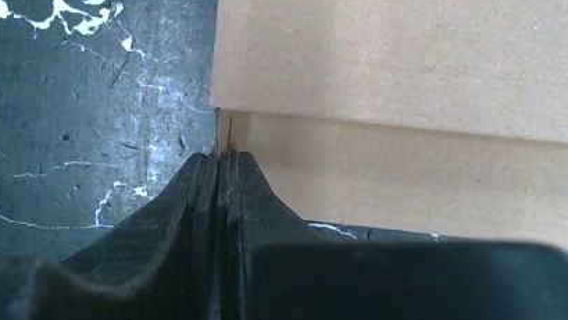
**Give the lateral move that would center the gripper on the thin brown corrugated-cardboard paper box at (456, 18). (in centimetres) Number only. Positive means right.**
6.6

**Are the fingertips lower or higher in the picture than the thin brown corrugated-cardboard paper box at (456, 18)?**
lower

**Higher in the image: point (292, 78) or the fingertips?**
point (292, 78)

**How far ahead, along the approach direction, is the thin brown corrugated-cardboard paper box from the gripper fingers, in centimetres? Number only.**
2.9

